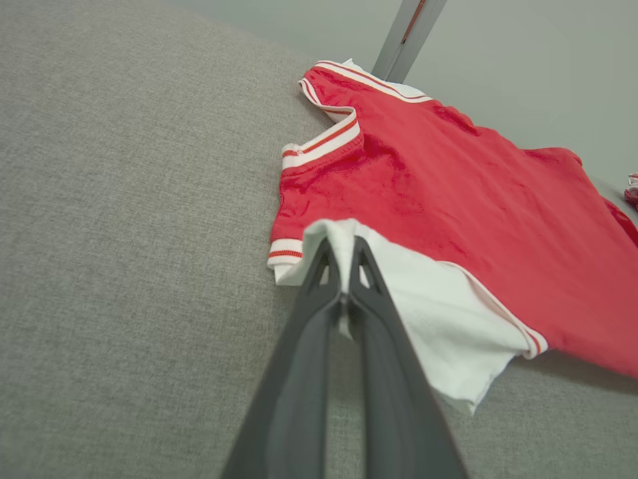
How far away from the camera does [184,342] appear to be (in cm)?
14.5

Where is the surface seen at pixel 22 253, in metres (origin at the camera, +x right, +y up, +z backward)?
(-0.130, -0.006, -0.143)

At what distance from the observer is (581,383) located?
20.6 cm

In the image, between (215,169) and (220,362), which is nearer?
(220,362)

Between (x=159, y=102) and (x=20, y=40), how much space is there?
11.8 centimetres

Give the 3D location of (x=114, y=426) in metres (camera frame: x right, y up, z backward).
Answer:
(-0.077, -0.070, -0.124)

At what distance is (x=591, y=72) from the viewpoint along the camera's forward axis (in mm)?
671

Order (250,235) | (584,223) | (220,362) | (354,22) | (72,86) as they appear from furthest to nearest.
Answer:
1. (354,22)
2. (584,223)
3. (72,86)
4. (250,235)
5. (220,362)

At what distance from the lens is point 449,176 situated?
28.6 centimetres

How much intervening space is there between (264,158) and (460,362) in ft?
0.56

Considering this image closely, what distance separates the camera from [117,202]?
0.559 ft

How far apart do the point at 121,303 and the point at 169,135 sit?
0.380 ft

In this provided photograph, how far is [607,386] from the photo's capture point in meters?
0.21

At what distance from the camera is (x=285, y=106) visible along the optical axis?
27.7 centimetres

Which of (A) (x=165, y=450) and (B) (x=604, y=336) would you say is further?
(B) (x=604, y=336)

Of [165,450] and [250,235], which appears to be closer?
[165,450]

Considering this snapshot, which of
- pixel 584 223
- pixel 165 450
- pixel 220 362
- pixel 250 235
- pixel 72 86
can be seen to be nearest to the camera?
pixel 165 450

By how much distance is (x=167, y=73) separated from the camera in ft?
0.83

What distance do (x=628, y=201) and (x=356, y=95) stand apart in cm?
49.4

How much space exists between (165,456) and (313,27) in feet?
2.42

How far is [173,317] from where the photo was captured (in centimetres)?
14.9

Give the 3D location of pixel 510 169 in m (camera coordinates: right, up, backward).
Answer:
(0.210, 0.076, -0.343)

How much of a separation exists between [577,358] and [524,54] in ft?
2.31
